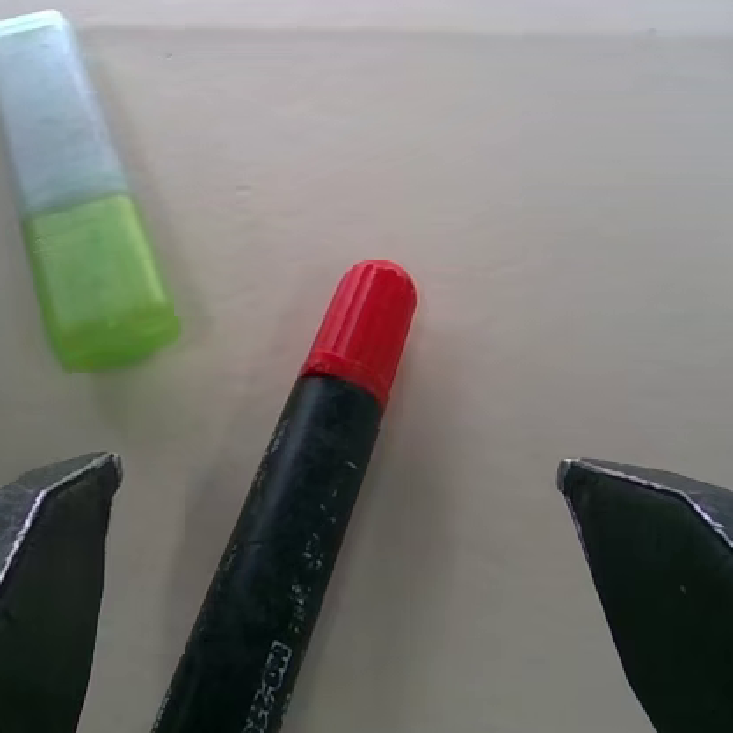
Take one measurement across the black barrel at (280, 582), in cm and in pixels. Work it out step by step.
Actual size: about 1.8 cm
Opposite edges: (222, 559), (323, 600)
Apparent size = sqrt((323 - 222)^2 + (600 - 559)^2) = 109 px
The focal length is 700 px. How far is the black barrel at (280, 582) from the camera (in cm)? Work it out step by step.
Depth = focal length * actual size / apparent size = 700 * 1.8 / 109 = 11.6 cm
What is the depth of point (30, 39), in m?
0.178
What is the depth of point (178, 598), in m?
0.124
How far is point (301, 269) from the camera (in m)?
0.154
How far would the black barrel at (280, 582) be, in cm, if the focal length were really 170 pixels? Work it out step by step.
Depth = focal length * actual size / apparent size = 170 * 1.8 / 109 = 2.8 cm
